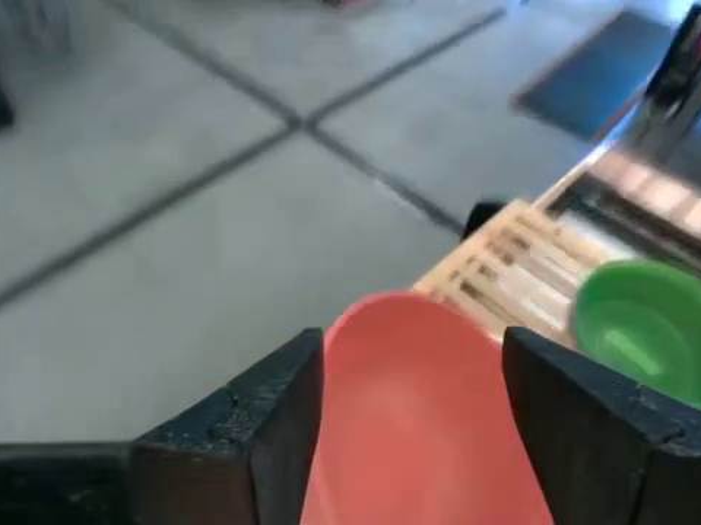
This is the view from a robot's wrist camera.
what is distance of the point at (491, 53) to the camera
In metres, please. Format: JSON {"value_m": 2.278}
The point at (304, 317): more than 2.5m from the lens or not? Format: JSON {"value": false}
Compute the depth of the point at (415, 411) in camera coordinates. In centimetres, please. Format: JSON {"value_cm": 24.9}
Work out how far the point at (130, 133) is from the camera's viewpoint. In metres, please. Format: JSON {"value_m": 1.923}
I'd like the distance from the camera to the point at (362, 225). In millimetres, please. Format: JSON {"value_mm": 1628}
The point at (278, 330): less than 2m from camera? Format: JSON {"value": true}
